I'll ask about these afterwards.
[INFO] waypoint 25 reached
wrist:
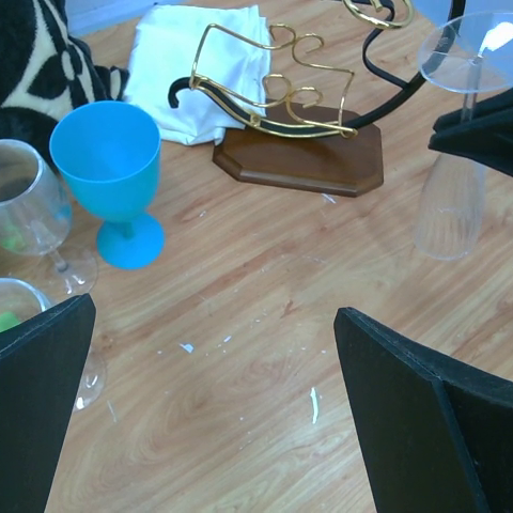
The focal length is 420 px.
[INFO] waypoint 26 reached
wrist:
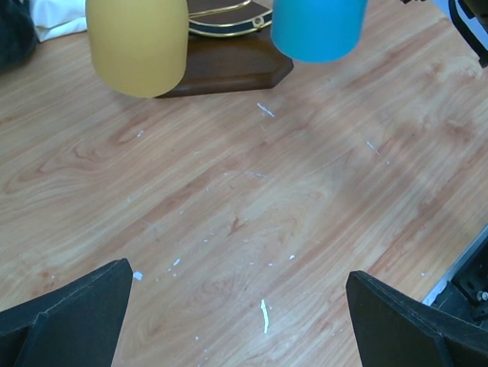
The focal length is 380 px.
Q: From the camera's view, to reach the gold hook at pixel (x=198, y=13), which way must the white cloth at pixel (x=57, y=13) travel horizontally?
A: Right.
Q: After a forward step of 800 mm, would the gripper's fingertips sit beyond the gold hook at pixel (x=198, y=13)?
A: Yes.
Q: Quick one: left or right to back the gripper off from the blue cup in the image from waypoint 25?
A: Right.
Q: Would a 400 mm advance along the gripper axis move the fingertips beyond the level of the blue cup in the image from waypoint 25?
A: Yes.
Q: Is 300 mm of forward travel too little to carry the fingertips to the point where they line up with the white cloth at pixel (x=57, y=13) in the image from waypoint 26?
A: Yes.
